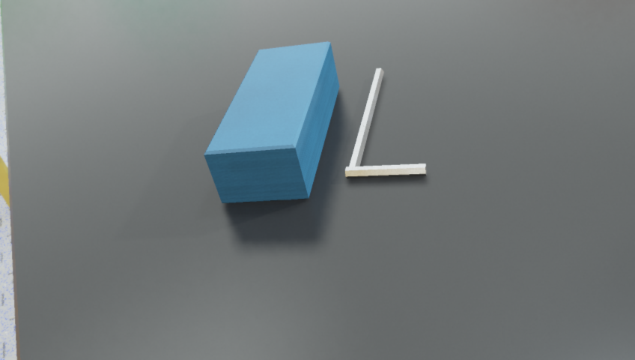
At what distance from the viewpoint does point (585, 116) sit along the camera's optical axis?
23.5 cm

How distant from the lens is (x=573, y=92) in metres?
0.250

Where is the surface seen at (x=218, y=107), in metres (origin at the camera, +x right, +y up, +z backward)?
(-0.047, 0.035, -0.301)

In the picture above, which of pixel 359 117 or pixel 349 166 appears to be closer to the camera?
pixel 349 166

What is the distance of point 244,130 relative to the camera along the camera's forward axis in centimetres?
23.0

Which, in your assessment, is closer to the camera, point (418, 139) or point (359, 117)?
point (418, 139)

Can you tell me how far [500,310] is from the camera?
17.2 centimetres

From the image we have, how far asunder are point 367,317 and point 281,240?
0.155 ft

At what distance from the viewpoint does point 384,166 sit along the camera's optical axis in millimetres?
229

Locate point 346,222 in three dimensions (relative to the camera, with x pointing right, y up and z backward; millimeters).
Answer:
(10, -14, -215)

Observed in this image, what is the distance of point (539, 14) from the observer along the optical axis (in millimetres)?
311

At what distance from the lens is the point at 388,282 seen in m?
0.189

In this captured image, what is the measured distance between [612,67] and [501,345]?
0.491 ft

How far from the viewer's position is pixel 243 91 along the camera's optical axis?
0.255 m

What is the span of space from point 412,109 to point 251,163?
8.0cm

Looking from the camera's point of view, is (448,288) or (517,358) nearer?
(517,358)

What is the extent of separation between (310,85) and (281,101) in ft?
0.047
